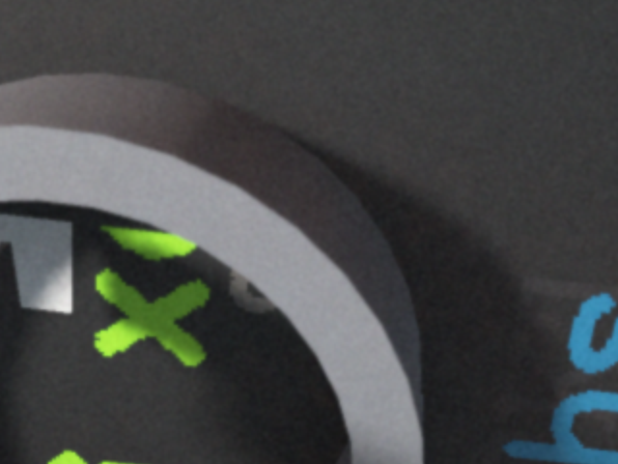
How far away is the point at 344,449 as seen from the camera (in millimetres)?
143

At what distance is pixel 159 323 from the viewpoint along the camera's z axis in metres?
0.14

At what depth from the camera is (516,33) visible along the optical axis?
0.11 meters

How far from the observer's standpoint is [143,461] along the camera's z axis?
14.8 centimetres

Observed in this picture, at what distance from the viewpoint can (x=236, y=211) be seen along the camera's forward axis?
10.1 cm

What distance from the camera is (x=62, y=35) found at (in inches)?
4.71

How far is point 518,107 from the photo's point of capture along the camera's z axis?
0.12 meters
